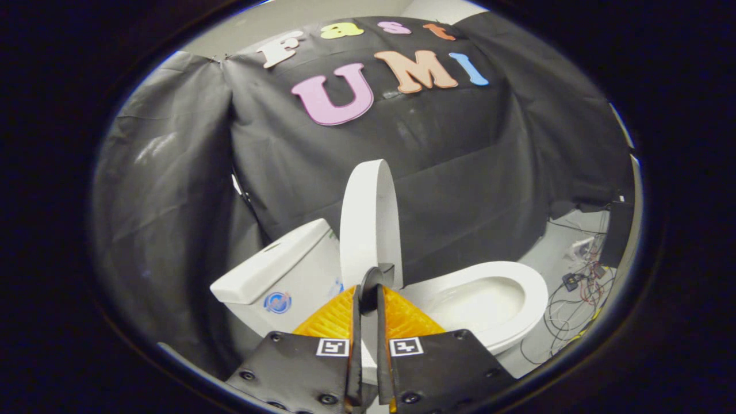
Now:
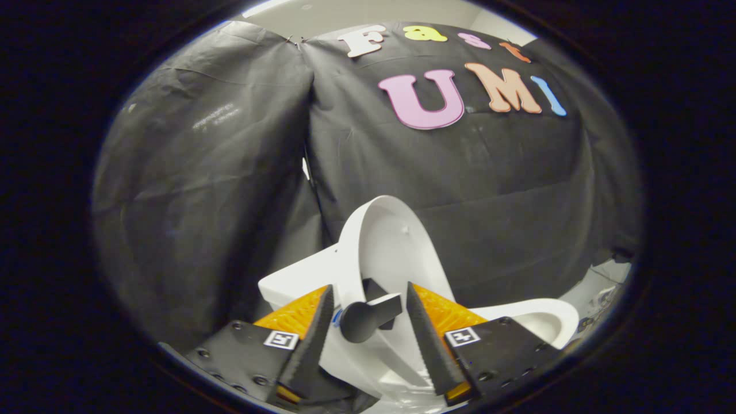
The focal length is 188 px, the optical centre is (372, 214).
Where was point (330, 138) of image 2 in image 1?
[252, 150]
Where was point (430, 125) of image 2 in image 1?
[341, 119]
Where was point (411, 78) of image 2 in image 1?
[322, 78]
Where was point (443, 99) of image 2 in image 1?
[352, 92]
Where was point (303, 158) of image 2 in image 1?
[232, 175]
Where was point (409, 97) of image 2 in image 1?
[320, 97]
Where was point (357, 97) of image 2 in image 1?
[273, 106]
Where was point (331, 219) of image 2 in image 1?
[267, 225]
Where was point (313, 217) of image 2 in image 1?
[251, 227]
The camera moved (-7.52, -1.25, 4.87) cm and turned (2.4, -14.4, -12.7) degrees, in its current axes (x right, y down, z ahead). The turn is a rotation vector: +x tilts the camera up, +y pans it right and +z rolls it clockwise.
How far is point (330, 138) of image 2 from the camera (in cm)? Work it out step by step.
Match in image 1: (252, 150)
Lens distortion: too large to triangulate
Estimated depth ≈ 60.6 cm
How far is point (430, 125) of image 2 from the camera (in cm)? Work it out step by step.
Match in image 1: (341, 119)
Lens distortion: too large to triangulate
Estimated depth ≈ 56.3 cm
